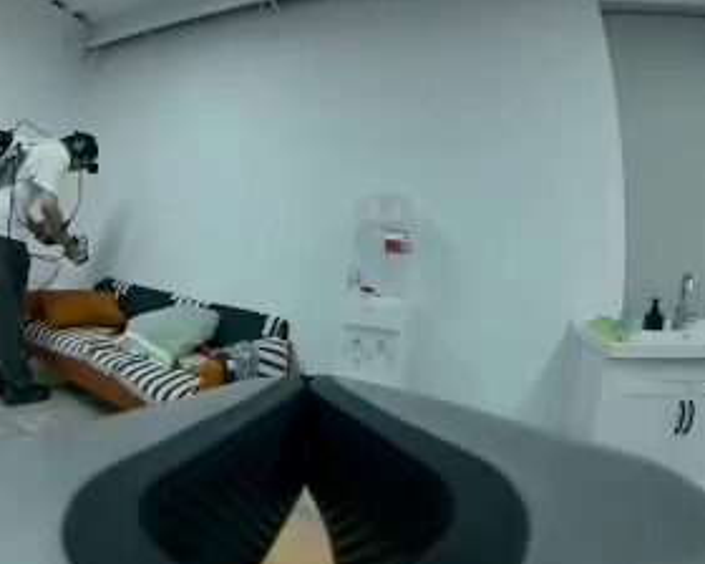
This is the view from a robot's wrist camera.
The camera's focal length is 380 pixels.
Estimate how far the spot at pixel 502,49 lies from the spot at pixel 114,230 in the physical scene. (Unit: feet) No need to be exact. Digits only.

9

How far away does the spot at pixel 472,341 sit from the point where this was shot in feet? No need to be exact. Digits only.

6

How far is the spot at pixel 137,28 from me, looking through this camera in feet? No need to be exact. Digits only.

7

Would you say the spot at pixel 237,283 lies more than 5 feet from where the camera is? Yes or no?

Yes

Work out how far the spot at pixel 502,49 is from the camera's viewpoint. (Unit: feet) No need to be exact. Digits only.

5

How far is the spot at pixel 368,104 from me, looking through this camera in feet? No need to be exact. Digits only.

6

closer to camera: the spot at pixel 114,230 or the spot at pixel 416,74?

spot at pixel 416,74

